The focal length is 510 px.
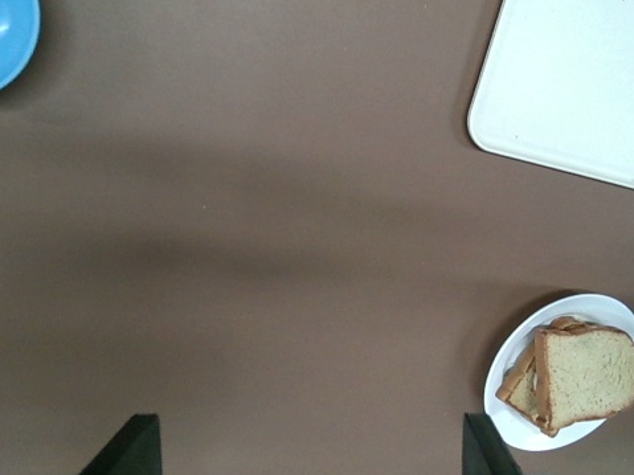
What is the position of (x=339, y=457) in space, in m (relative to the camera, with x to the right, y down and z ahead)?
(0.027, 0.260, 0.607)

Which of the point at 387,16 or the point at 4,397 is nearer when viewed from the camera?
the point at 387,16

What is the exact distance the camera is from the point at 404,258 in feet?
1.765

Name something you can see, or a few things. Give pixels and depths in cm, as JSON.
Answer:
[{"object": "plate", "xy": [606, 319], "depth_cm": 60.5}]

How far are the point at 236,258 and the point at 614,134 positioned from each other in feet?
1.406

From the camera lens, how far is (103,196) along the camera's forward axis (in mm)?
452

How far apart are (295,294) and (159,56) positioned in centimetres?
25.3

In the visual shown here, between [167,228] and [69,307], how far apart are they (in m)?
0.115

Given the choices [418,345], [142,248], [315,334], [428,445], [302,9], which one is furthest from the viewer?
[428,445]

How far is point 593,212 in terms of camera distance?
0.573m

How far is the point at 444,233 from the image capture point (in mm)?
538

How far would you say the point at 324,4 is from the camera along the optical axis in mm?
438

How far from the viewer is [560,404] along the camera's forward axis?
22.02 inches

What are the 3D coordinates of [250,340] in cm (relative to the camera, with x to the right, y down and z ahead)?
(-6.7, 10.5, 53.0)

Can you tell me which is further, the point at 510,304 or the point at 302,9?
the point at 510,304

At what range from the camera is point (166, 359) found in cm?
51.6

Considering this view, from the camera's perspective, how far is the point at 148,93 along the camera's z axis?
432 mm

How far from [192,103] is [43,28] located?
0.122 meters
